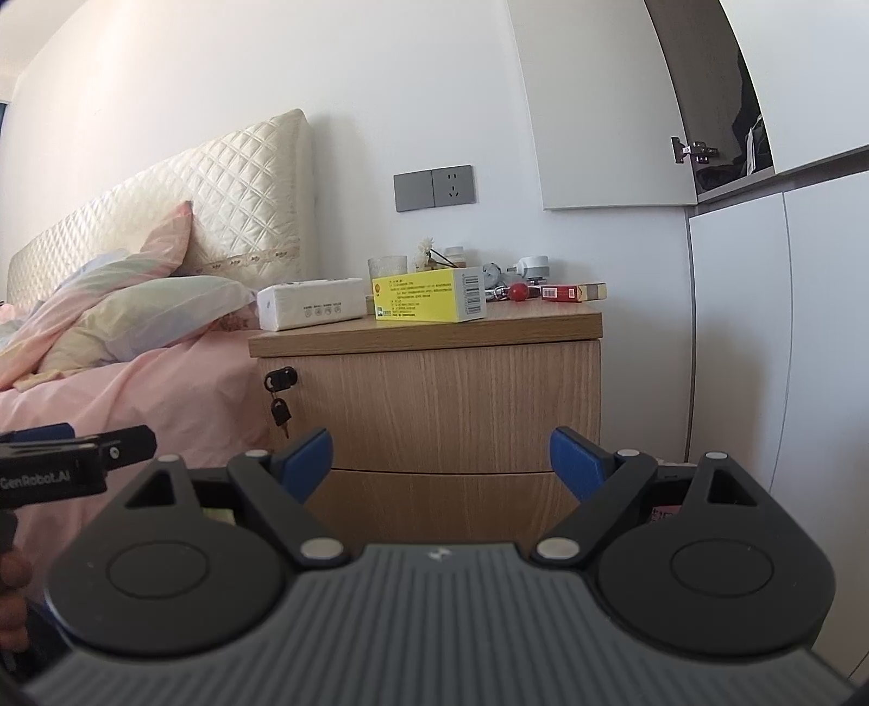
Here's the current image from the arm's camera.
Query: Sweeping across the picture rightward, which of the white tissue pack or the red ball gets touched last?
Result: The red ball.
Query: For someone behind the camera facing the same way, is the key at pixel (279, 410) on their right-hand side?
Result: No.
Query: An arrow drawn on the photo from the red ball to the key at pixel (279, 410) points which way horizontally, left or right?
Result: Left.
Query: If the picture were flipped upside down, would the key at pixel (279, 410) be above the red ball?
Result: Yes.
